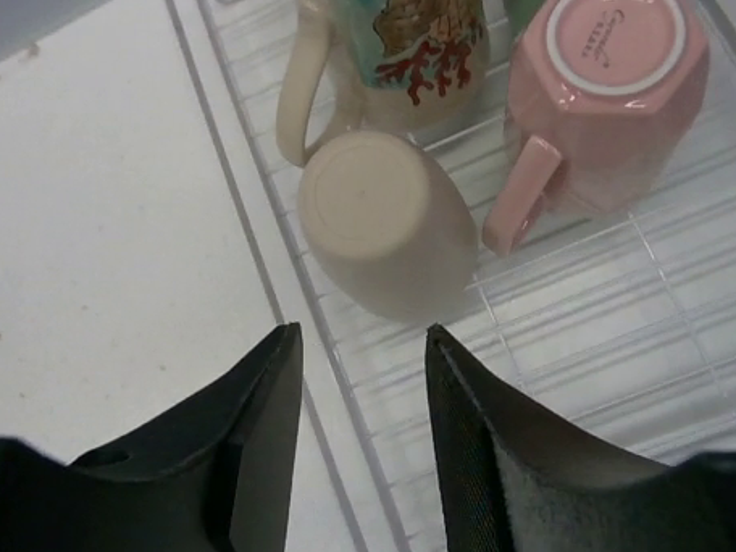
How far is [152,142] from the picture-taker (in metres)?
0.44

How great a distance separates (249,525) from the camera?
9.0 cm

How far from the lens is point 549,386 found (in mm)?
358

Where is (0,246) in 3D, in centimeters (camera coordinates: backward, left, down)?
(-45.4, 26.6, -2.2)

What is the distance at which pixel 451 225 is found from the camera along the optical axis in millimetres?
265

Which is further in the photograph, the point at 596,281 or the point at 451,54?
the point at 596,281

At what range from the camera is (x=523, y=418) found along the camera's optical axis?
0.295 feet

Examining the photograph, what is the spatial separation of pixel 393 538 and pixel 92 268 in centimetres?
26.4

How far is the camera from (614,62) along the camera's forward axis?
0.22 metres

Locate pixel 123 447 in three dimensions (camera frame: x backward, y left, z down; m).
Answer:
(-0.080, 0.031, 0.021)

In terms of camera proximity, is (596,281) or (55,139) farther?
(55,139)

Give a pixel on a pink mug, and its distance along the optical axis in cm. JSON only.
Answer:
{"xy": [612, 65], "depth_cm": 22.2}

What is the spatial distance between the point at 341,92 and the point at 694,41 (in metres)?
0.17

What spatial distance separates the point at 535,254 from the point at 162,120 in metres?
0.27

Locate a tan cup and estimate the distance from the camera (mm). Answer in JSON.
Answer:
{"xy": [386, 218], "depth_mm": 240}

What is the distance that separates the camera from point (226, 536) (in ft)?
0.25

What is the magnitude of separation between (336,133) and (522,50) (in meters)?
0.12

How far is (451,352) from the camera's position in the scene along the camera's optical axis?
0.12 m

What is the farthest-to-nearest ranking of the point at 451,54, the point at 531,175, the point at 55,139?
the point at 55,139 > the point at 451,54 > the point at 531,175
